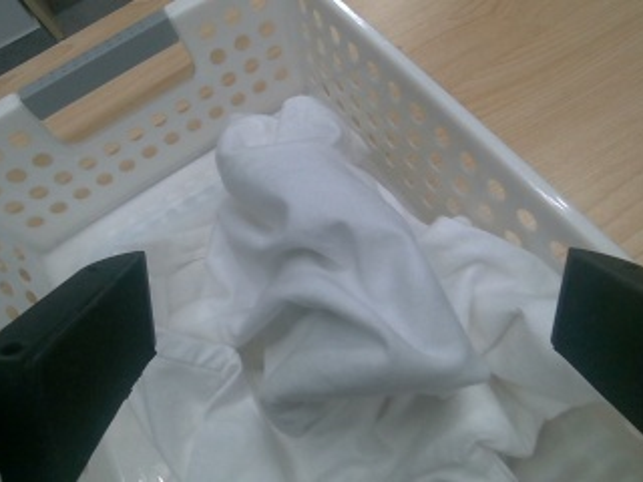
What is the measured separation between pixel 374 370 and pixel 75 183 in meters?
0.198

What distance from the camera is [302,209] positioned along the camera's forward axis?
0.449 ft

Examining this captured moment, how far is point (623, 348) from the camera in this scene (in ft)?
0.251

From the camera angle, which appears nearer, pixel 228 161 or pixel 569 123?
pixel 228 161

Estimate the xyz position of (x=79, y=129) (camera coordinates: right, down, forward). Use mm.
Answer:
(-122, -56, 213)

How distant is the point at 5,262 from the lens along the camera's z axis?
21.3 cm

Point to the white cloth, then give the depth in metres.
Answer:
[336,272], 0.139 metres

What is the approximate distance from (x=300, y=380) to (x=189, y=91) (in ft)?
0.562

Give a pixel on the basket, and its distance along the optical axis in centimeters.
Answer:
(1,189), 21.0 centimeters

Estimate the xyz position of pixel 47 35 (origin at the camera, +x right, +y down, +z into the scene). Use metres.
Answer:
(-0.801, -0.602, 1.227)

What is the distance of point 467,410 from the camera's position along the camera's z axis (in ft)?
0.491

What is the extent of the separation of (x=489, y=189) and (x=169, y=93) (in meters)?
0.167

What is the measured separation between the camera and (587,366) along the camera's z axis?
85mm

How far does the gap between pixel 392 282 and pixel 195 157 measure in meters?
0.176

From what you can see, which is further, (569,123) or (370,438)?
(569,123)

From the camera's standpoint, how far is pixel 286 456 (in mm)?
180

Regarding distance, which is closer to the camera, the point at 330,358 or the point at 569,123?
the point at 330,358

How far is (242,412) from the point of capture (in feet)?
0.610

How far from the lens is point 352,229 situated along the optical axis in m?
0.132
